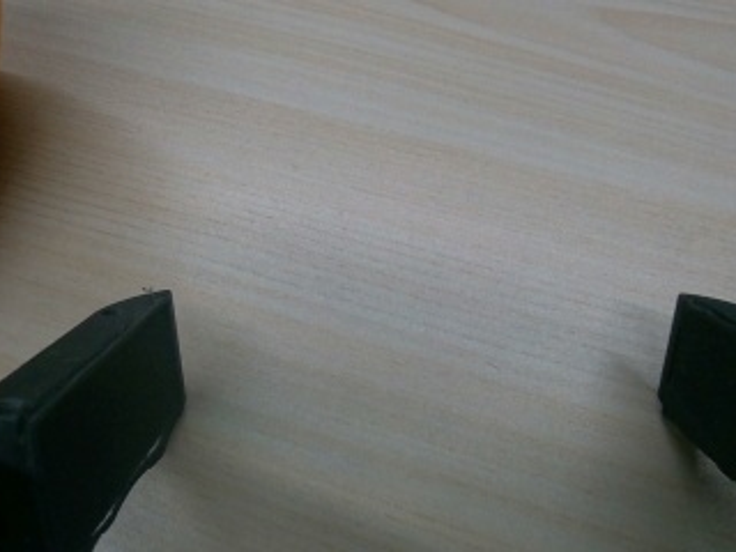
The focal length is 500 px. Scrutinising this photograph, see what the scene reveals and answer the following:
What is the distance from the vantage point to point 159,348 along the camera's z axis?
78 millimetres

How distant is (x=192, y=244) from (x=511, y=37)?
110 mm

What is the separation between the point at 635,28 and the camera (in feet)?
0.489

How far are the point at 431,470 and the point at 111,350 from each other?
2.37 inches

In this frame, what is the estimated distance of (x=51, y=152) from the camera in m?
0.131

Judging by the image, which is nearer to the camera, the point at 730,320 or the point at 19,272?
the point at 730,320

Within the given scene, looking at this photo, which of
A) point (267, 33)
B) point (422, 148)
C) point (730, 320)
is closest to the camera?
point (730, 320)

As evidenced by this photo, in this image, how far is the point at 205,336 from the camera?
0.107 m

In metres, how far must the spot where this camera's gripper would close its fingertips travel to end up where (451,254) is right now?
0.015

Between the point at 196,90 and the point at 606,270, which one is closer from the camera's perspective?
the point at 606,270

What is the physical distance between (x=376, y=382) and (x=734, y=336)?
0.202 feet

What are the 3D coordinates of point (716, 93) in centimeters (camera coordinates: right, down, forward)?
(9.7, -5.1, 13.6)

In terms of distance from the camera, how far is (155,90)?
0.141m

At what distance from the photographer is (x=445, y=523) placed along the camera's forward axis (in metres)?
0.090

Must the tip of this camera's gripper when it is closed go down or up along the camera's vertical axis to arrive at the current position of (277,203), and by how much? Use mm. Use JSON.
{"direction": "up", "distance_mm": 24}

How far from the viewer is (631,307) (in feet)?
0.355

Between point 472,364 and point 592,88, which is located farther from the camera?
point 592,88

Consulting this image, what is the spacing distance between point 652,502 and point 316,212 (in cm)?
9.2

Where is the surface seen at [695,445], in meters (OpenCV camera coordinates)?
(0.058, 0.030, 0.086)

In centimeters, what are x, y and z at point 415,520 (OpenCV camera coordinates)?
(0.9, 4.5, 9.1)

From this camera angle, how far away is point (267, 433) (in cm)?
9.8

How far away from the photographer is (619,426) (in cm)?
9.7

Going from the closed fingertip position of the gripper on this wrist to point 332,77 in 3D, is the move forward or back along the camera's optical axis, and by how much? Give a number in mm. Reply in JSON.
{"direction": "forward", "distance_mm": 30}

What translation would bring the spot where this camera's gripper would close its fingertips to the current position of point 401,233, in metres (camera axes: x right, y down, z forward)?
(-0.003, -0.016, 0.006)

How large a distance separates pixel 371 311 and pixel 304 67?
0.078 meters

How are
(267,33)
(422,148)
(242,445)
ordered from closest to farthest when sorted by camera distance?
(242,445) → (422,148) → (267,33)

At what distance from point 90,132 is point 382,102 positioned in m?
0.079
